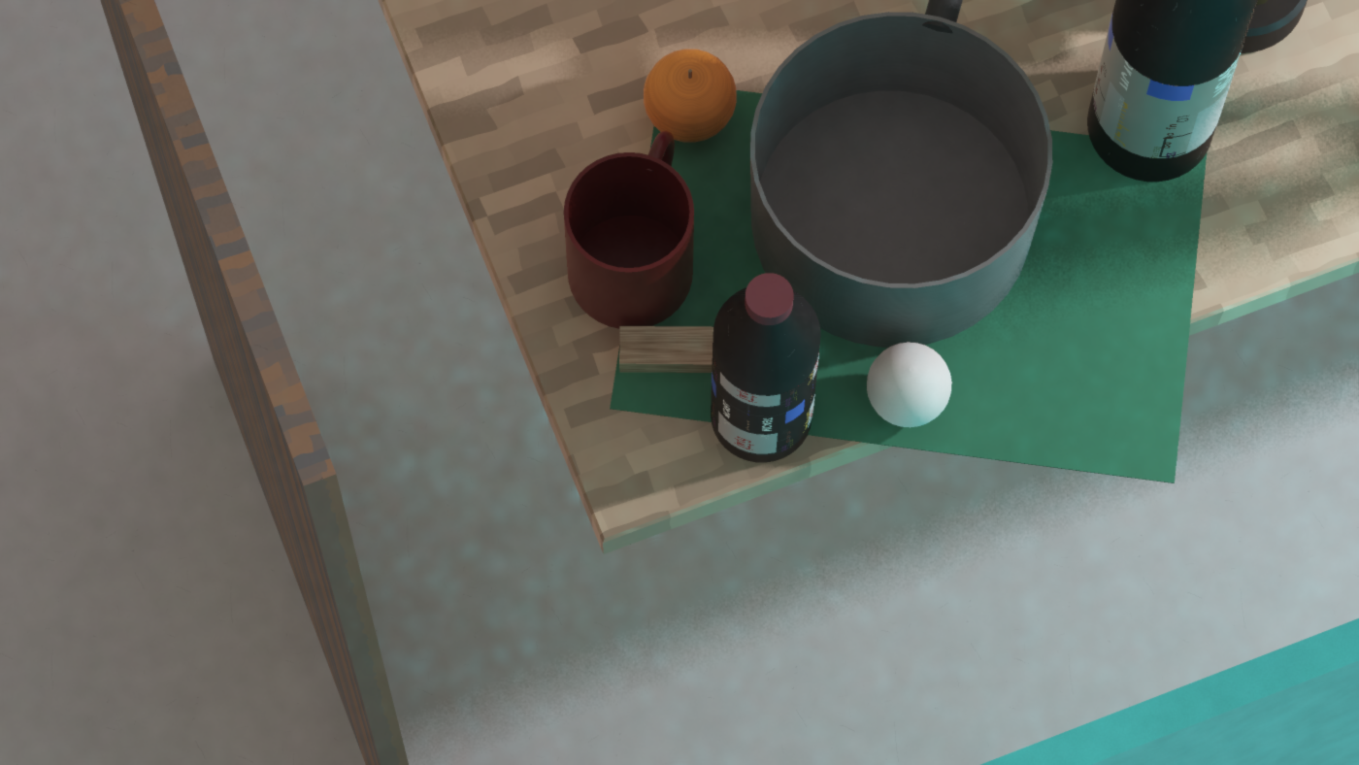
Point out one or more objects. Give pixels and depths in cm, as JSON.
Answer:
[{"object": "ball", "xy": [909, 384], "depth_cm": 248.5}, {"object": "bottle", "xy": [764, 370], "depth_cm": 237.5}]

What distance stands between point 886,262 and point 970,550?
807mm

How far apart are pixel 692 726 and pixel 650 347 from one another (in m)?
0.811

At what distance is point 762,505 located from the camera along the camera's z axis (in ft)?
10.991

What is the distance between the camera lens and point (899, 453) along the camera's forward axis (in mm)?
3368

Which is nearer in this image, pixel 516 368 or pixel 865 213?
pixel 865 213

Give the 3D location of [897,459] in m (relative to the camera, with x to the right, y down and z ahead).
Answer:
(0.195, 0.069, 3.366)

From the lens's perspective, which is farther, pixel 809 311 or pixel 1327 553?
pixel 1327 553

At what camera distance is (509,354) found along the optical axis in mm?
3400

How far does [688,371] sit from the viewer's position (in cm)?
254.4

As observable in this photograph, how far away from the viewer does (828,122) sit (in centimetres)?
260.8

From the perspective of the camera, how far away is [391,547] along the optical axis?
3335mm

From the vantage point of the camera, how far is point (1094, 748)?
72.98 inches

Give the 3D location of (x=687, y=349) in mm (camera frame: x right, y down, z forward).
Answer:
(6, -23, 2535)

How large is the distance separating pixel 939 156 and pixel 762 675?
81.6cm

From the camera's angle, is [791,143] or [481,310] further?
[481,310]

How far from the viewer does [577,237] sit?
8.398 feet
